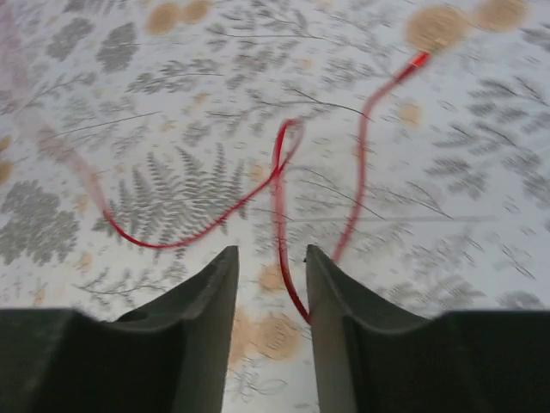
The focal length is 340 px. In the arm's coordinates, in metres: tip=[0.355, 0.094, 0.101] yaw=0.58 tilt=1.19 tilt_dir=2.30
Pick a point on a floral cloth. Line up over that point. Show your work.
Floral cloth: pixel (155, 99)
Where the gripper would land: (318, 273)
Error right in the image ≈ -0.150 m
Error up in the image ≈ 0.169 m
Image right, in the arm's axes = (cos(yaw), sin(yaw)) = (cos(0.58), sin(0.58)) = (0.836, 0.548)
Image up, in the arm's axes = (-sin(yaw), cos(yaw)) = (-0.548, 0.836)
Move = error right × image right + error up × image up = -0.150 × (0.836, 0.548) + 0.169 × (-0.548, 0.836) = (-0.218, 0.059) m
Target = tip + move = (0.355, 0.094) + (-0.218, 0.059) = (0.137, 0.153) m
Length of the move = √((-0.218)² + 0.059²) = 0.226 m
Lined up before moving (within 0.02 m)? 0.226 ≥ 0.02, so no
